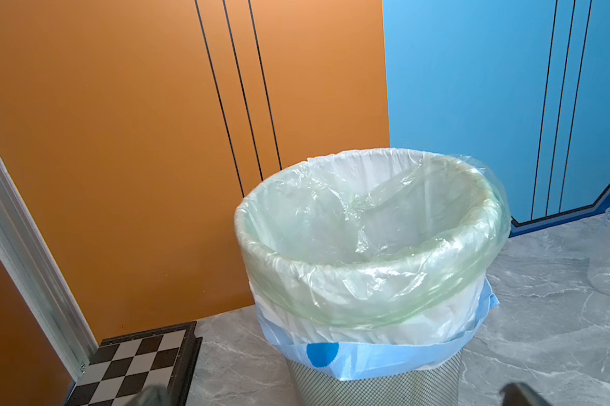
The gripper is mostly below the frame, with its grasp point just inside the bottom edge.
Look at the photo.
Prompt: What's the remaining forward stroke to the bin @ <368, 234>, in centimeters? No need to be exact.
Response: 36 centimeters ahead.

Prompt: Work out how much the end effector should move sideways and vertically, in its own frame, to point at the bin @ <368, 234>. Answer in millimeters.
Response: The gripper should go 42 millimeters right and 172 millimeters down.

